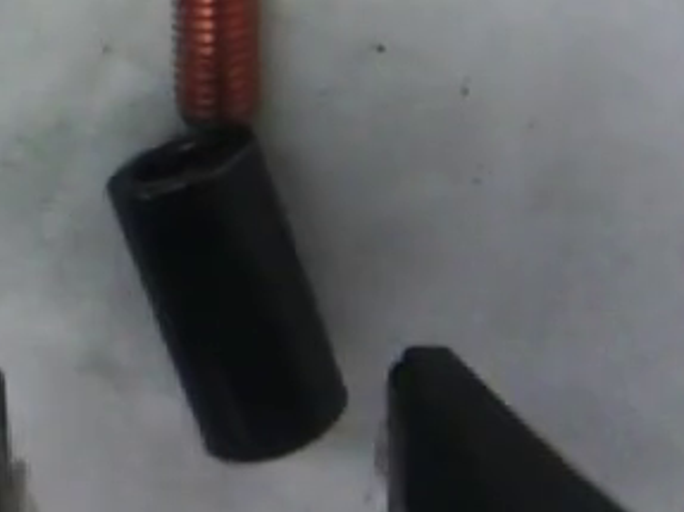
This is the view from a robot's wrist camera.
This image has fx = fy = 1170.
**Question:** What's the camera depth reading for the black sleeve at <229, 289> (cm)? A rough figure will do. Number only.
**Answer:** 13

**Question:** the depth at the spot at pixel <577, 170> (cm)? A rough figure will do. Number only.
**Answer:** 15

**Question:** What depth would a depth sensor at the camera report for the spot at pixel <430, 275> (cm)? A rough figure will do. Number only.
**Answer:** 15

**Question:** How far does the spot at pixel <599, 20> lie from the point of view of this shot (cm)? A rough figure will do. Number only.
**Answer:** 14

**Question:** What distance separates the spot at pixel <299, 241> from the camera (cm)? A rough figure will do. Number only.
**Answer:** 15

